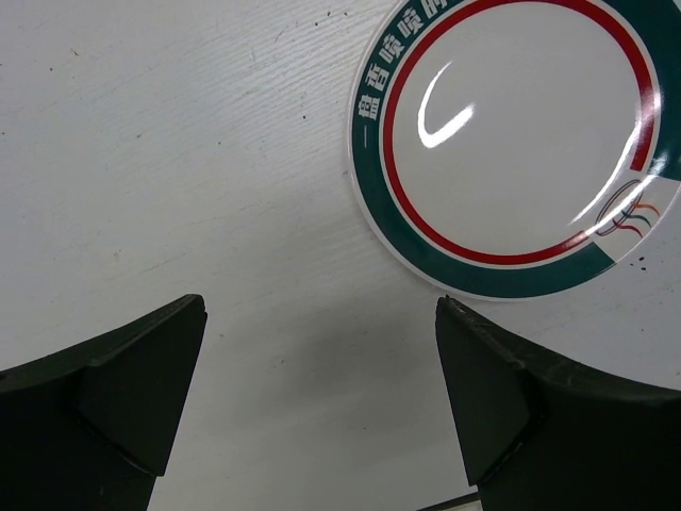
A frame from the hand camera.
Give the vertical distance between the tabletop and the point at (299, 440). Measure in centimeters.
0
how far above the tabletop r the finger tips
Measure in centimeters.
10
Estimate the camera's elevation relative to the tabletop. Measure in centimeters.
25
